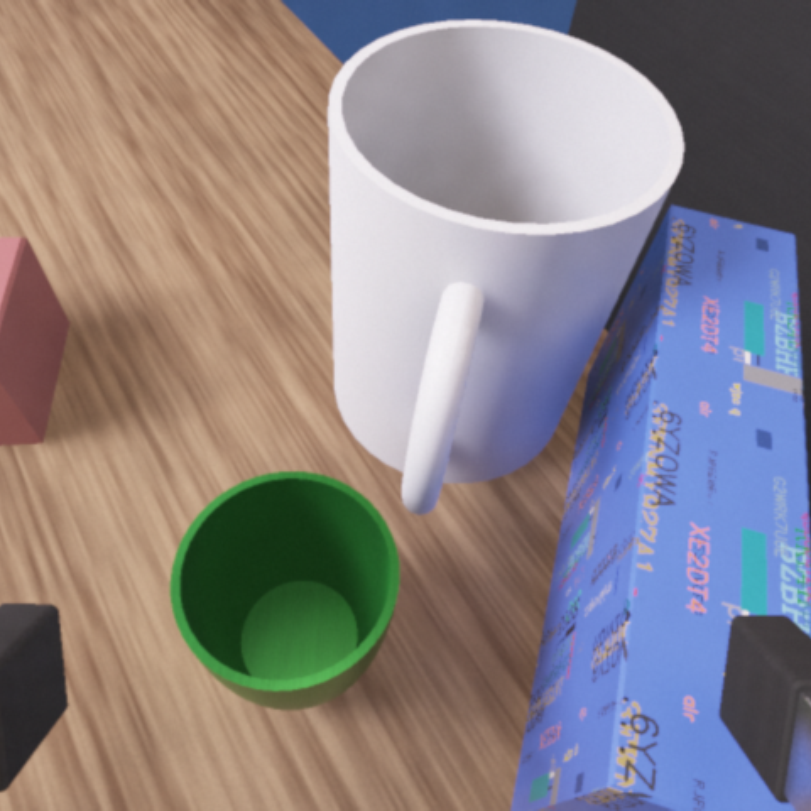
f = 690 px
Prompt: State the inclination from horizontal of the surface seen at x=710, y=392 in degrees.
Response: 0

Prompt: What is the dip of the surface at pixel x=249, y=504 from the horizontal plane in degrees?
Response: 89

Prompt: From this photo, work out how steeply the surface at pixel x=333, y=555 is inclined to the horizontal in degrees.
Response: 80

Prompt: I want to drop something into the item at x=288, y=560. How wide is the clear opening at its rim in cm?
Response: 4.7

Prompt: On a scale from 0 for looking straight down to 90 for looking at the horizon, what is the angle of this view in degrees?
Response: 34

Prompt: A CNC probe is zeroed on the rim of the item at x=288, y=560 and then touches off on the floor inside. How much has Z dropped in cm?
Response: 5.3

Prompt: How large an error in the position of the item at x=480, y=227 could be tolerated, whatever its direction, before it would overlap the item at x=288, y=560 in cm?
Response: 1.0

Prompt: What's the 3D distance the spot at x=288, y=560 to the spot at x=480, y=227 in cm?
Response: 11.1

